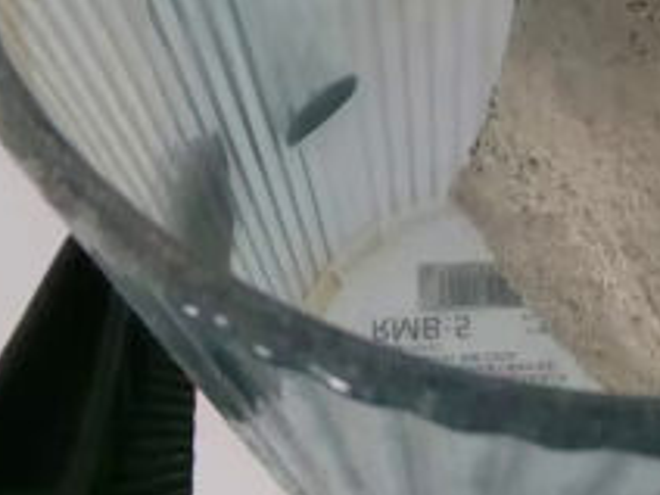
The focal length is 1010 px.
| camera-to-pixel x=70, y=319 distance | 9.2 centimeters. |
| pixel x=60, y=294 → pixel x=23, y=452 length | 1.6 centimeters. |
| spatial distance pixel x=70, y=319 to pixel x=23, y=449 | 1.3 centimeters. |
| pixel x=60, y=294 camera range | 9.4 centimeters. |
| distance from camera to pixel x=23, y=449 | 8.3 centimeters. |
